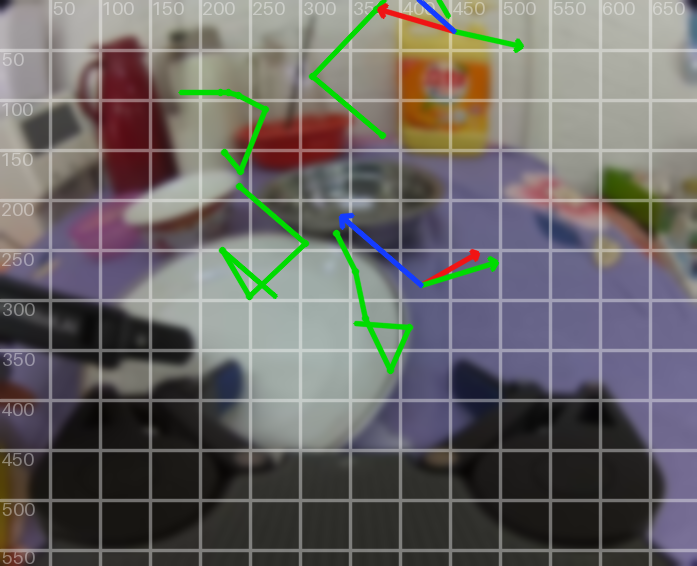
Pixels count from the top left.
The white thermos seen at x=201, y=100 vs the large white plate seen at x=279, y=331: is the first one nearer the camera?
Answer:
no
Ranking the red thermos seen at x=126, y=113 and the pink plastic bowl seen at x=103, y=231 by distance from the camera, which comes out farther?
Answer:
the red thermos
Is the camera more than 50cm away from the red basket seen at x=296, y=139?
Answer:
no
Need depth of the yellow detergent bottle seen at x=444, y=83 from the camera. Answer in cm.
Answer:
40.1cm
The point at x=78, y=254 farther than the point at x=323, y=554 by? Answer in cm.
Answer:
26.4cm
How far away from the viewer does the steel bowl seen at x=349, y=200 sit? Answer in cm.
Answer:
28.0cm
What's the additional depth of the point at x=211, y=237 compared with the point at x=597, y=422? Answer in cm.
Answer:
19.3cm
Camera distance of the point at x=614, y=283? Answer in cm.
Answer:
19.3cm
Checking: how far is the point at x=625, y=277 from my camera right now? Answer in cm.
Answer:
19.6cm
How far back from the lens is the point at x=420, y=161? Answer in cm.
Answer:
44.2cm
